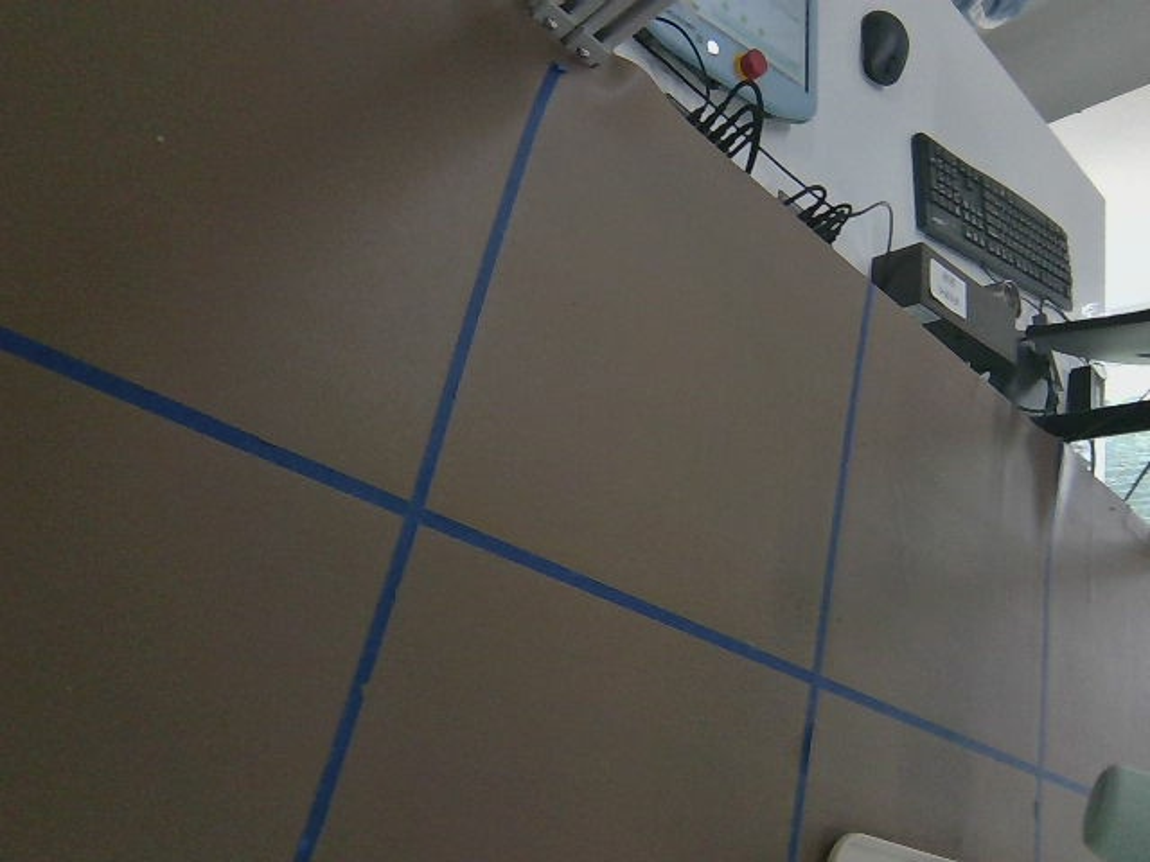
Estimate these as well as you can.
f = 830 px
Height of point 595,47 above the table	18 mm
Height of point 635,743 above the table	0 mm
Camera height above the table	462 mm
